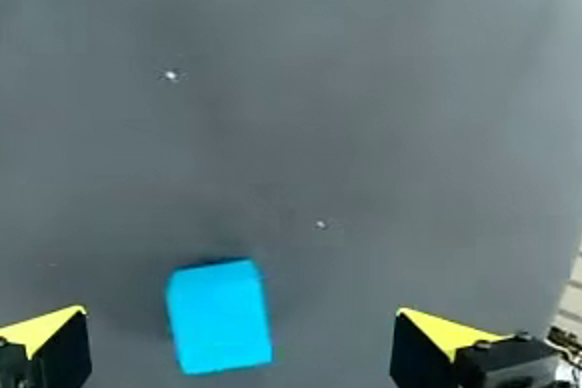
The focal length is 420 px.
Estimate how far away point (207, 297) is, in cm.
12.7
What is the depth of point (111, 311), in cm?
15.4
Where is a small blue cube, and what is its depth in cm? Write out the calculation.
Position in the image: (221, 317)
Opposite edges: (171, 325), (266, 310)
Size in pixels = sqrt((266 - 171)^2 + (325 - 310)^2) = 96 px
True size ≈ 3.0 cm
Depth = focal length * true size / size in pixels = 420 * 3.0 / 96 = 13.1 cm
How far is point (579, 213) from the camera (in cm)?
16.7
